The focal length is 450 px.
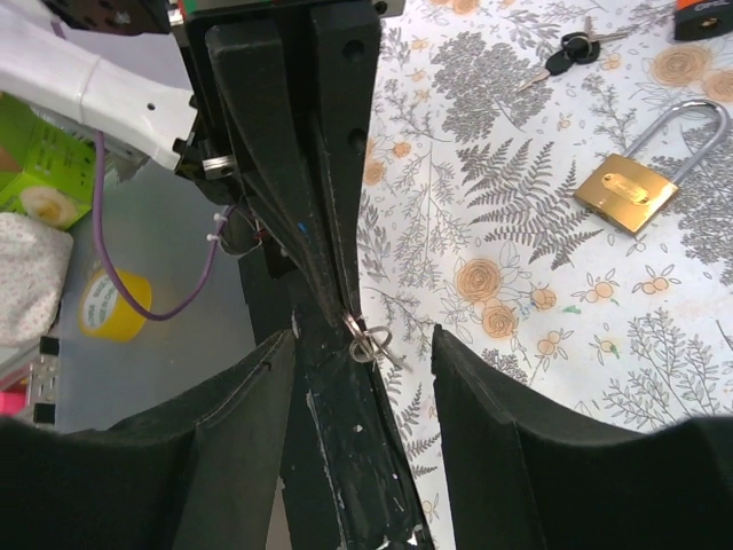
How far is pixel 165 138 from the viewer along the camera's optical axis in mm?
395

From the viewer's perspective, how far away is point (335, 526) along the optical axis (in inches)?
15.10

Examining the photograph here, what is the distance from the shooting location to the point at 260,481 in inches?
3.89

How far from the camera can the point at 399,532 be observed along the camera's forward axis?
14.10 inches

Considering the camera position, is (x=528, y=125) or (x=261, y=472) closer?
(x=261, y=472)

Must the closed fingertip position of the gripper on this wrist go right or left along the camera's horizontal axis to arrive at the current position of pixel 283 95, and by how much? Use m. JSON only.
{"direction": "left", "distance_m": 0.026}

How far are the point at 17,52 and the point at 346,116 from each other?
347 millimetres

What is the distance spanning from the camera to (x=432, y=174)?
448 millimetres

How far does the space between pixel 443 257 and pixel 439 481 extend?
0.19 metres

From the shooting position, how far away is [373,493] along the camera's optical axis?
378mm

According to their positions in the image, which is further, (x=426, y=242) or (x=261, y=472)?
(x=426, y=242)

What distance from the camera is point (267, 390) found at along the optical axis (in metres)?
0.10

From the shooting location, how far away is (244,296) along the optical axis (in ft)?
1.73

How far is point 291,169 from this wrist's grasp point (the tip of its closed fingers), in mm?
66

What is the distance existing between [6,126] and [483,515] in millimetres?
874

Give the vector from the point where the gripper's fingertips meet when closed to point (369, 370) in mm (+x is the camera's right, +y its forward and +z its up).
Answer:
(4, 266, -64)

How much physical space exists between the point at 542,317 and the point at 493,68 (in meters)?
0.26

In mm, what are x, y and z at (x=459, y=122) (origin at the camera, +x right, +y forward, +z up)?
(93, 452, 159)

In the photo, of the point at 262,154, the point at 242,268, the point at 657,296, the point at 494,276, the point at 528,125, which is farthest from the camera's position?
the point at 242,268

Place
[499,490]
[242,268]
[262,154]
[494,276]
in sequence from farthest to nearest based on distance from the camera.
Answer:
1. [242,268]
2. [494,276]
3. [262,154]
4. [499,490]

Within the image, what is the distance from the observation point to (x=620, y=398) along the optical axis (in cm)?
31.1

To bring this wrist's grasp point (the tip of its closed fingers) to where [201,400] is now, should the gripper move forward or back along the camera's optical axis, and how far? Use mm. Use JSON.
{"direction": "back", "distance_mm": 63}

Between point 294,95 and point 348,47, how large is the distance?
0.03 m

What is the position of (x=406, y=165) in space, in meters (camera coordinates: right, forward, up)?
(0.041, 0.468, 0.119)

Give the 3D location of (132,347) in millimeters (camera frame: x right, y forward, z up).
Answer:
(-318, 605, -92)

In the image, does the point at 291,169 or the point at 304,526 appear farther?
the point at 304,526

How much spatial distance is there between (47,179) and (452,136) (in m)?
0.66
